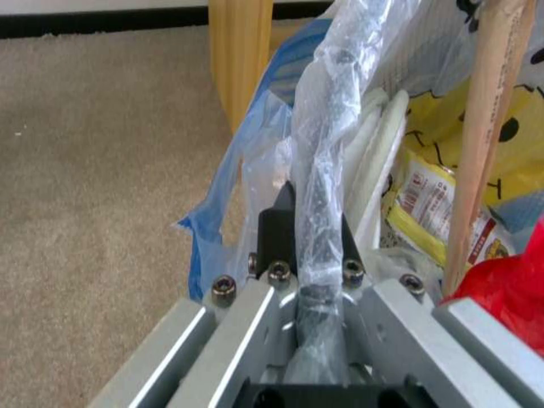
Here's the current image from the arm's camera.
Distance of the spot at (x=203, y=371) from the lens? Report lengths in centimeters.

About 6.6 centimeters from the camera.

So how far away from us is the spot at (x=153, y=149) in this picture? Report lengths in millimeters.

The spot at (x=153, y=149) sits about 665 millimeters away.

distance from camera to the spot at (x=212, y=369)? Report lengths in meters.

About 0.066 meters.

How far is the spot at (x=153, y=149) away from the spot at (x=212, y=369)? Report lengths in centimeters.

Approximately 66.9 centimeters.

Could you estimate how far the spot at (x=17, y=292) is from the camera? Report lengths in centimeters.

Its depth is about 46.0 centimeters.

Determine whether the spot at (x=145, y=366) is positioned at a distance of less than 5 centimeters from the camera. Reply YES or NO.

NO

